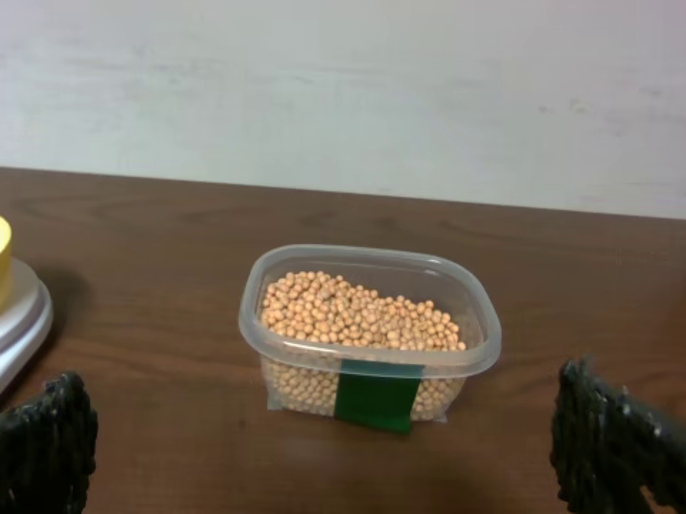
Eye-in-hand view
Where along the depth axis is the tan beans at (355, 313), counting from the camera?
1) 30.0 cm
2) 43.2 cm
1
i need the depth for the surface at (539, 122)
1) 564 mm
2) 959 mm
1
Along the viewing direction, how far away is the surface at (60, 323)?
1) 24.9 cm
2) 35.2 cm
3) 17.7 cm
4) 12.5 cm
2
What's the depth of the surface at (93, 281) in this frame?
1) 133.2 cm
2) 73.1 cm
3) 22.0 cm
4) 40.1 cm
4
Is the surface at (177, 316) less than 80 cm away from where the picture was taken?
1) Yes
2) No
1
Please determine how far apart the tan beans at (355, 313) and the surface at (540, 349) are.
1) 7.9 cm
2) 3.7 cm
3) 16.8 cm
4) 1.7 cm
3
